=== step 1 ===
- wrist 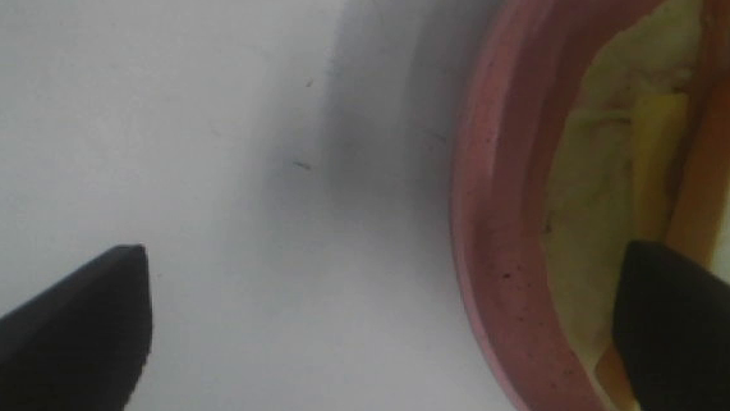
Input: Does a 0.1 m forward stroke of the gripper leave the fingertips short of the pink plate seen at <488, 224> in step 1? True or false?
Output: false
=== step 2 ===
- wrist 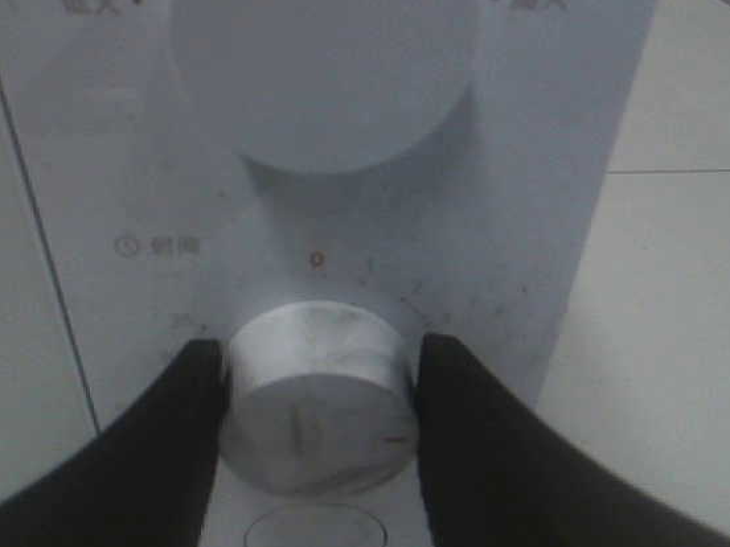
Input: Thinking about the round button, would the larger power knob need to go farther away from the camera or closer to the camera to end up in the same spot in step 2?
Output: farther
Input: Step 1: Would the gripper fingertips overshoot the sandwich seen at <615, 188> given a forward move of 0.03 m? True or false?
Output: false
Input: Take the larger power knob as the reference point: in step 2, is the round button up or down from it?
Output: down
